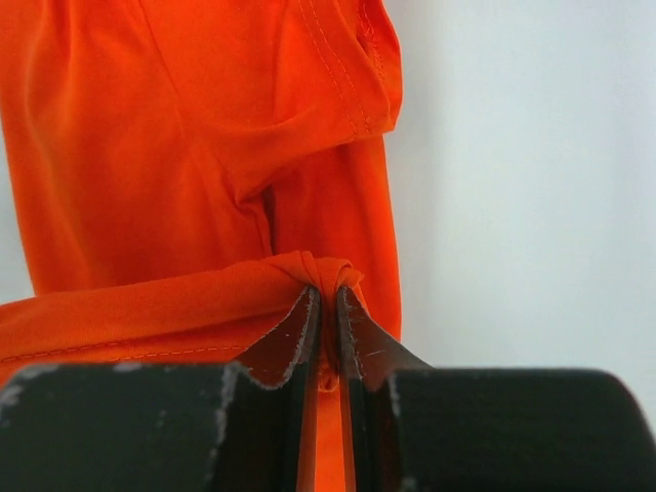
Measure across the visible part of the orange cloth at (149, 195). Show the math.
Physical size ≈ 19.2 cm
Opposite edges: (14, 195), (387, 195)
Size in the image = 387 - 14 = 373 px
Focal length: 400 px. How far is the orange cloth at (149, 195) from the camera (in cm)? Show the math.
Depth = focal length * physical size / size in the image = 400 * 19.2 / 373 = 20.6 cm
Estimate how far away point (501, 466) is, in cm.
3.0
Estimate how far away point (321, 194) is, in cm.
20.2
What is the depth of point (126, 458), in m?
0.030
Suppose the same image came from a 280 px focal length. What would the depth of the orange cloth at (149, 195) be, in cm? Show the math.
Depth = focal length * physical size / size in the image = 280 * 19.2 / 373 = 14.4 cm
